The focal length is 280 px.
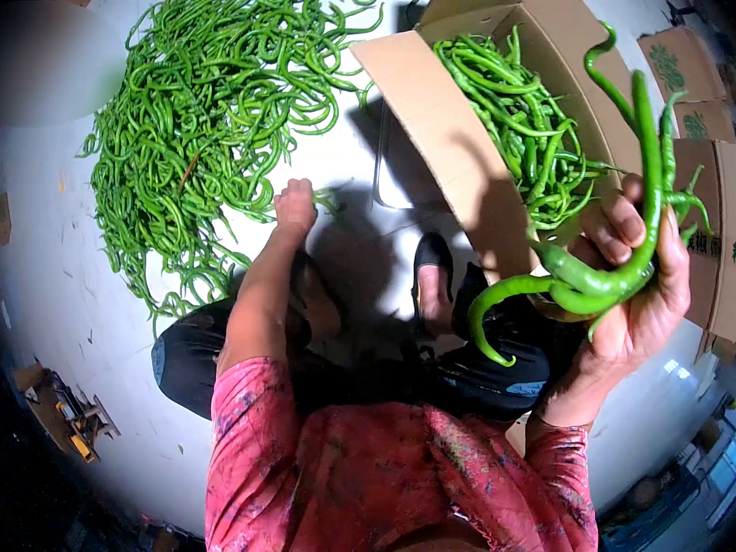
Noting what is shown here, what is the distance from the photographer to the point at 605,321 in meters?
0.13

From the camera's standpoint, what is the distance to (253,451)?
193 millimetres

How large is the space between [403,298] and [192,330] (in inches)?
19.63

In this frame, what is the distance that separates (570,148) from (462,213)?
31.4 cm

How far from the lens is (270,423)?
0.22 metres

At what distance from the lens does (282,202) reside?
529 millimetres

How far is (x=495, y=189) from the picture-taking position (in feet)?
0.97

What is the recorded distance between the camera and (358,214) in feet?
2.07

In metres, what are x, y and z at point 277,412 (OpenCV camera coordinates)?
(-0.087, 0.130, 0.238)

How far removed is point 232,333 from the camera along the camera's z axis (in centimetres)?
29.6

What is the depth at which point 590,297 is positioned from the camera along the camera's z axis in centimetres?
10.1

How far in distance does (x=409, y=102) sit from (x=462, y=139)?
0.07m

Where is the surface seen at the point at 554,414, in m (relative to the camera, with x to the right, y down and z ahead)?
(0.220, 0.164, 0.252)

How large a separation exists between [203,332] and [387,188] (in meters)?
0.41

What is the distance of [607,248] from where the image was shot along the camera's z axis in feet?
0.35

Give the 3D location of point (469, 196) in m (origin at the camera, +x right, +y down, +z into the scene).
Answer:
(0.109, -0.086, 0.283)
